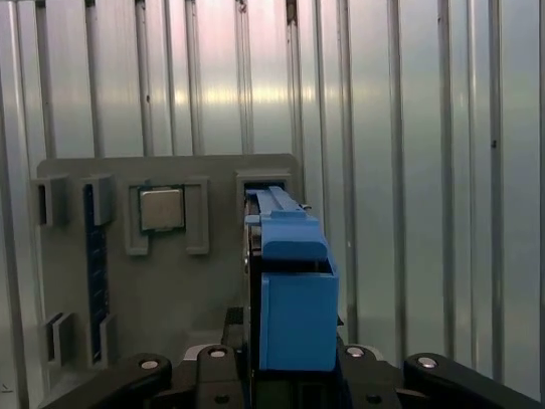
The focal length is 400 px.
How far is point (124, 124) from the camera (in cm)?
32.1
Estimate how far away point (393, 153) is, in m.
0.323
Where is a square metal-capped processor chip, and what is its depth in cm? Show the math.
Pixel: (160, 203)
Edges: (139, 210), (182, 207)
Span in the image = sqrt((182 - 139)**2 + (210 - 207)**2) = 43 px
True span ~ 3.2 cm
Depth = focal length * true span / span in the image = 400 * 3.2 / 43 = 29.8 cm
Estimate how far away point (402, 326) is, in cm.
33.1
